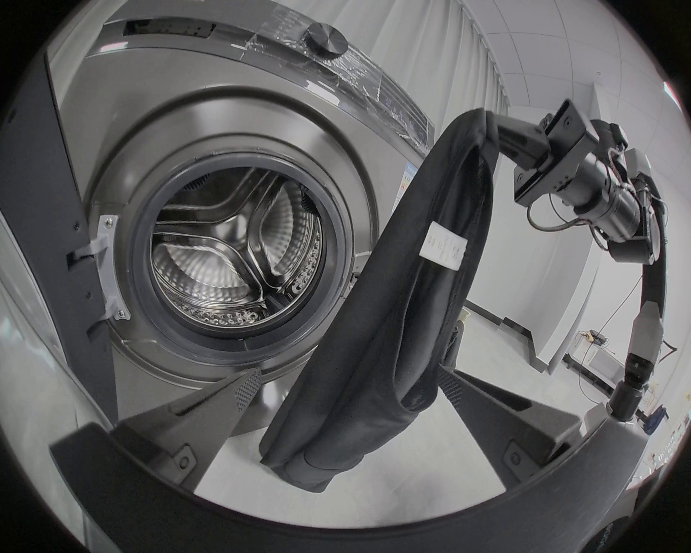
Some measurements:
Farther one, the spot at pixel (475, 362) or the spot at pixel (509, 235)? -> The spot at pixel (509, 235)
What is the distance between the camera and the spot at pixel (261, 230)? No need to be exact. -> 500mm
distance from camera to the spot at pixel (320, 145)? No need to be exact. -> 222mm
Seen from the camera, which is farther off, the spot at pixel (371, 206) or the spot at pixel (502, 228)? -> The spot at pixel (502, 228)
